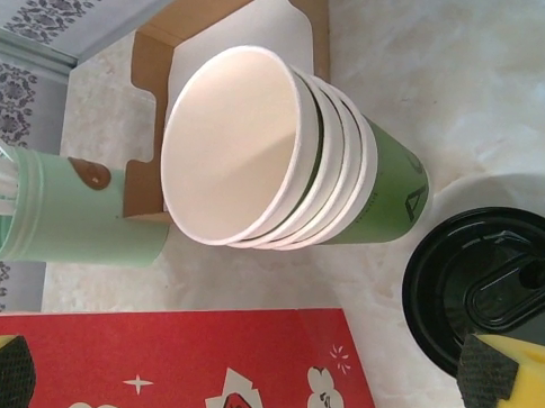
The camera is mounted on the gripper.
How far does the TCP still need to travel forward to reach the level of the black lid at (498, 270)? Use inches.
4.8 inches

Find the left/right offset of the black lid at (498, 270) relative to the tips of the gripper. Use inches.
5.3 inches to the right

